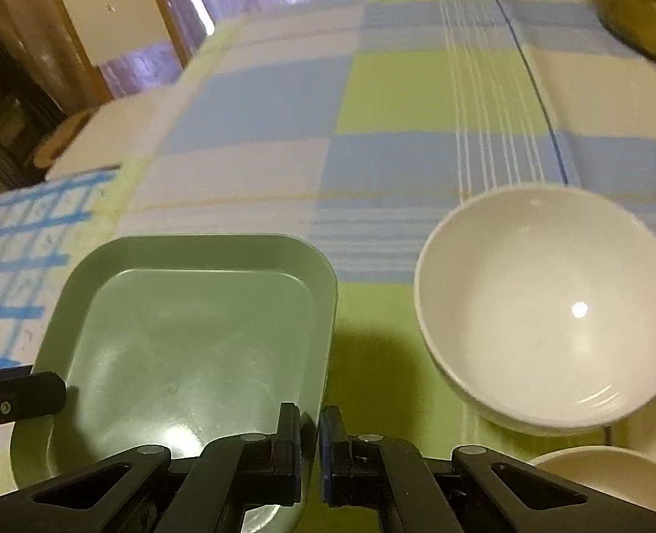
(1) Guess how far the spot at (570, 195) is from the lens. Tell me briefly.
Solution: About 21.1 cm from the camera.
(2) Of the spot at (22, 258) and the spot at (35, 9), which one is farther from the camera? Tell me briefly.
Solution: The spot at (35, 9) is the more distant one.
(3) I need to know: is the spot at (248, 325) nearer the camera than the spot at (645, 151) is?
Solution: yes
